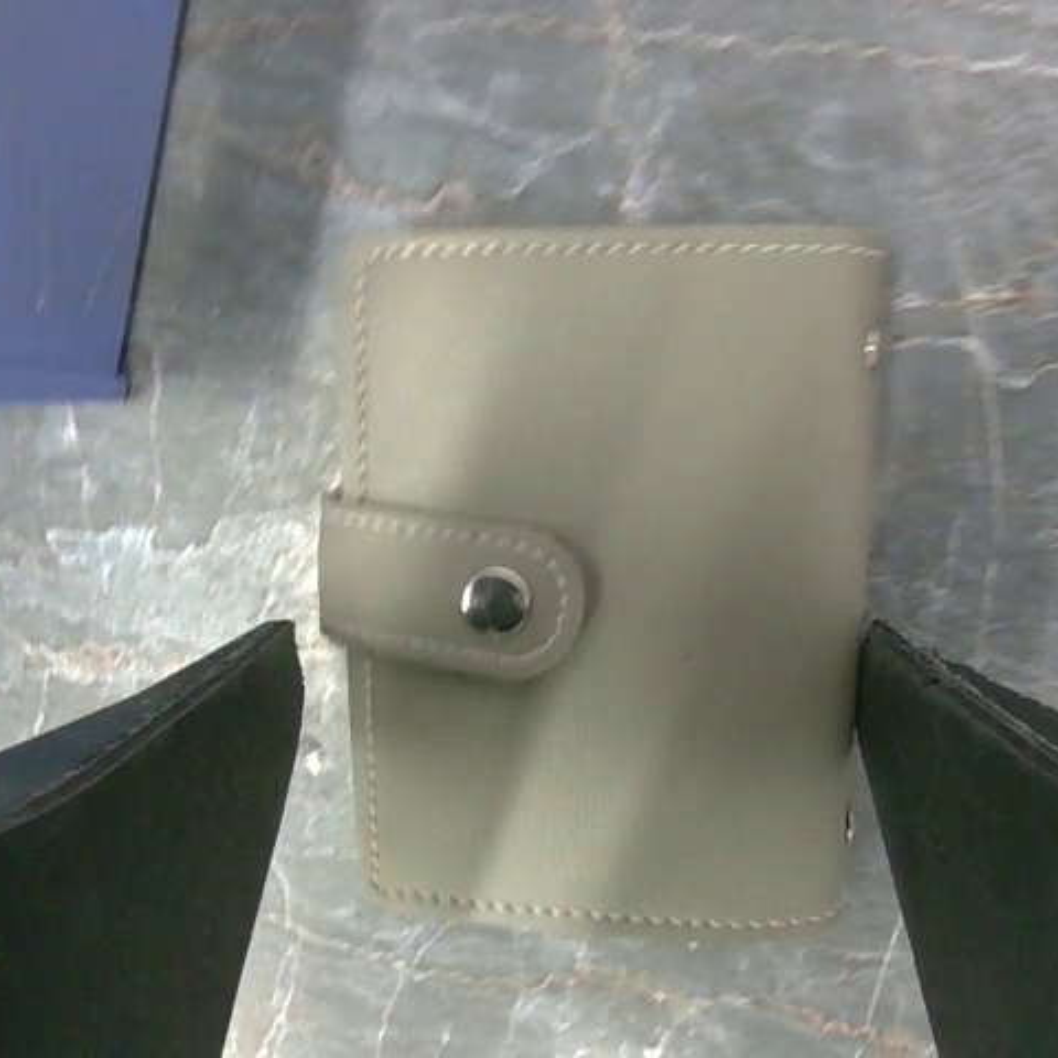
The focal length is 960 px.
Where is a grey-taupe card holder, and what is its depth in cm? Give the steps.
Pixel: (594, 530)
Opposite edges: (570, 930), (615, 231)
Apparent size = sqrt((615 - 570)^2 + (930 - 231)^2) = 700 px
Physical size ≈ 10.5 cm
Distance = focal length * physical size / apparent size = 960 * 10.5 / 700 = 14.4 cm
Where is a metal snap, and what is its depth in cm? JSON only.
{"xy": [497, 596], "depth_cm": 13.5}
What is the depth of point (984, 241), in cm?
14.3
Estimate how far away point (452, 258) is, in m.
0.135
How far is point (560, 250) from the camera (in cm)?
13.3
